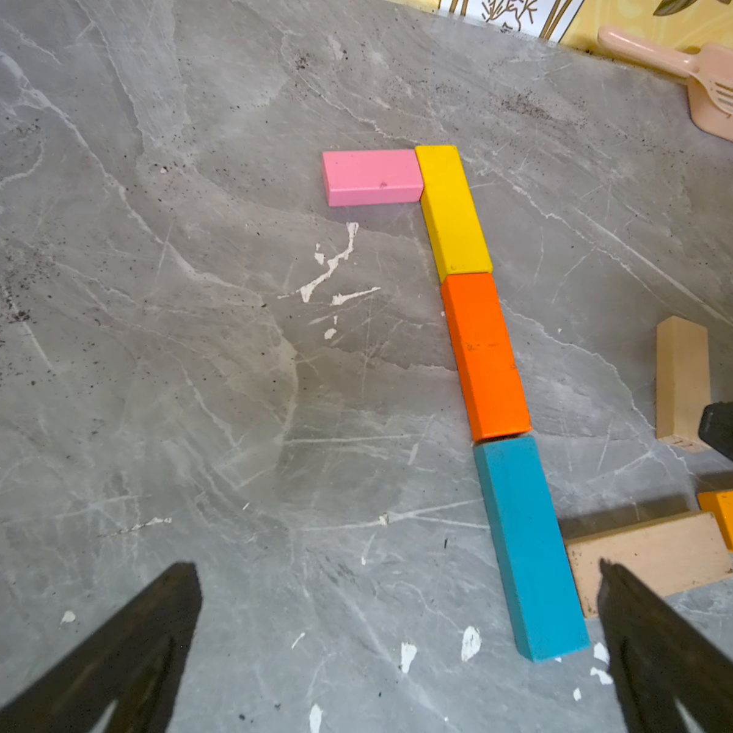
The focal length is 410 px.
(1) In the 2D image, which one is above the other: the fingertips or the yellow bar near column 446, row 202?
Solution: the yellow bar near column 446, row 202
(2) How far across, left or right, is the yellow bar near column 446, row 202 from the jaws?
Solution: right by 1.4 inches
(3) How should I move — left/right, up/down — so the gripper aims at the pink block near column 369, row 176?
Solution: left by 0.5 inches, up by 2.6 inches
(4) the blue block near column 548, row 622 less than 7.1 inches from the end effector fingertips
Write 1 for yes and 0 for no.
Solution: 1
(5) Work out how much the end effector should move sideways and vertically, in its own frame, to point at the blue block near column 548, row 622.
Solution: right by 2.8 inches, down by 3.7 inches
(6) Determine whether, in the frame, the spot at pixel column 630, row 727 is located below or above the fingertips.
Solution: below
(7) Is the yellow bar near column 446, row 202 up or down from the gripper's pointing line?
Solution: up
